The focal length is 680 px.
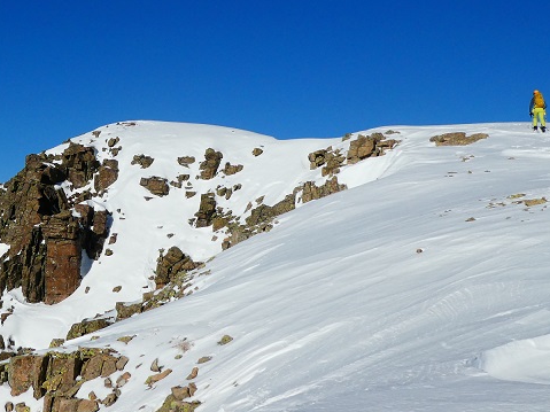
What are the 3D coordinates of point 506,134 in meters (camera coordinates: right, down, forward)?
(13.16, -4.13, 41.09)

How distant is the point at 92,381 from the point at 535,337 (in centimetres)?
1452

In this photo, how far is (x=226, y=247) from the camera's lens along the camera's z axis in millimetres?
41187

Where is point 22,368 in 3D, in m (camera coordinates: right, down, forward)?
(-8.94, 5.80, 23.13)

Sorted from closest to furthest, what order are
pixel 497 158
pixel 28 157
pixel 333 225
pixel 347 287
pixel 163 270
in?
pixel 347 287 < pixel 333 225 < pixel 497 158 < pixel 163 270 < pixel 28 157

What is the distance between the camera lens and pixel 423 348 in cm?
1147

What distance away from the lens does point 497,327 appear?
11192 mm

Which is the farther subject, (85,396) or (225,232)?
(225,232)

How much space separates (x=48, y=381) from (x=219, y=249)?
20.3 m

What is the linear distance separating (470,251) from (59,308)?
96.6 ft

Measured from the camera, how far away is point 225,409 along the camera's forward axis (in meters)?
12.7

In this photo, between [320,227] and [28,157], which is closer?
[320,227]

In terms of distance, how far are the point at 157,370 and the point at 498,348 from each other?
11.3 m

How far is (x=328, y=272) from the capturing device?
20.4 metres

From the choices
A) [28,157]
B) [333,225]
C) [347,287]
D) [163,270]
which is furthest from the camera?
[28,157]

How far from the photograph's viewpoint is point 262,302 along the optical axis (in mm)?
19979

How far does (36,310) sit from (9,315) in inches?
63.0

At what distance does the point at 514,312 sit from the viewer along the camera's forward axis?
468 inches

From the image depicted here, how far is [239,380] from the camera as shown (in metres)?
14.8

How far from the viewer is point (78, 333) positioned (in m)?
31.0

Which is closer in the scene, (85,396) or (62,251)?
(85,396)

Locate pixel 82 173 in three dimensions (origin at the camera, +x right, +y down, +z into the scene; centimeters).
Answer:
(-1447, -238, 4918)

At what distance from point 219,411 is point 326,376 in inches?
95.9
